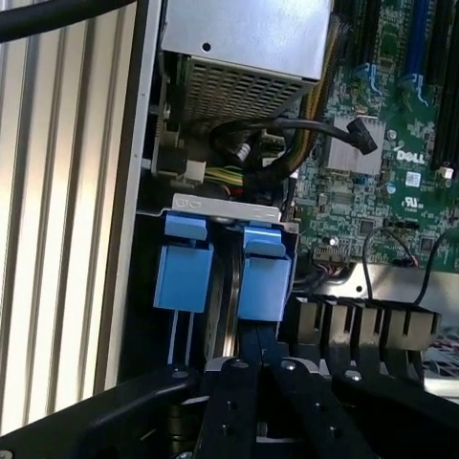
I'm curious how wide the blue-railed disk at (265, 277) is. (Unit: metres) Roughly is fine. 0.02 m
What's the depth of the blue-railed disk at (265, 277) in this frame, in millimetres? 159 mm
